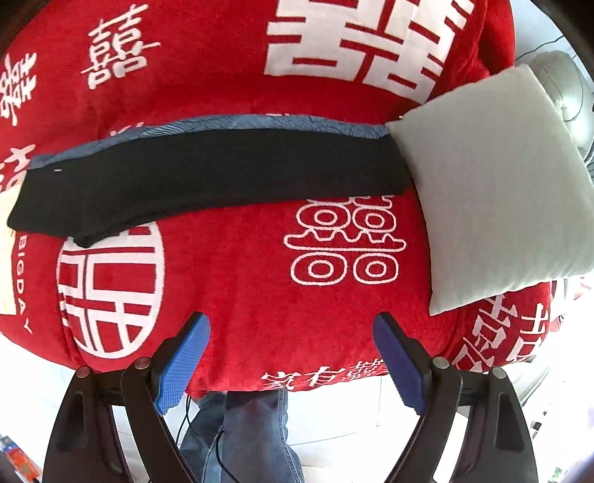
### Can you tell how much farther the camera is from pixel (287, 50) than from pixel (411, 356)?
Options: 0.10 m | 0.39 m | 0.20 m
0.20 m

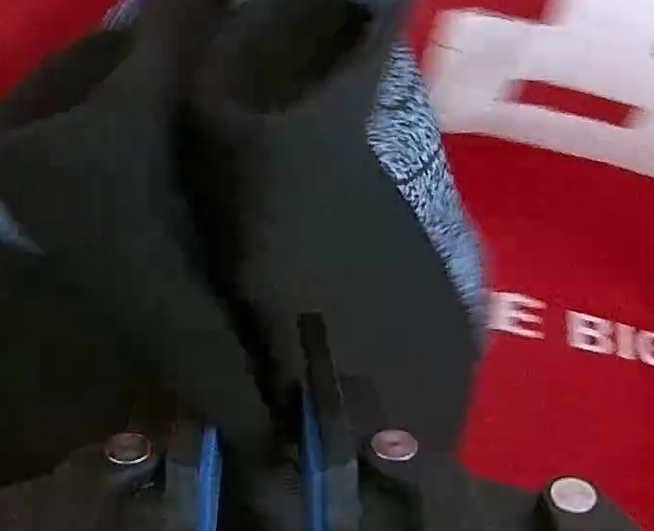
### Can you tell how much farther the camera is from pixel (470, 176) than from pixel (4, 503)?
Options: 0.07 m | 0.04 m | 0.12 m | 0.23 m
0.23 m

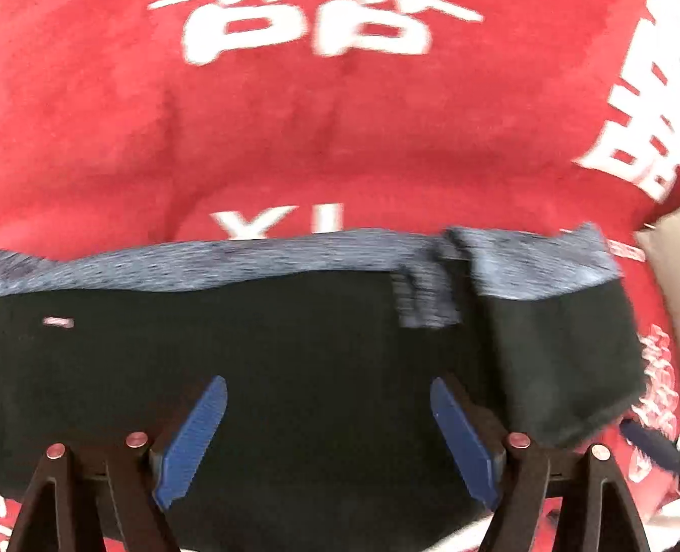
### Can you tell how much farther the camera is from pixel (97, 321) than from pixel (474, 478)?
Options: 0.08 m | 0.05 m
0.08 m

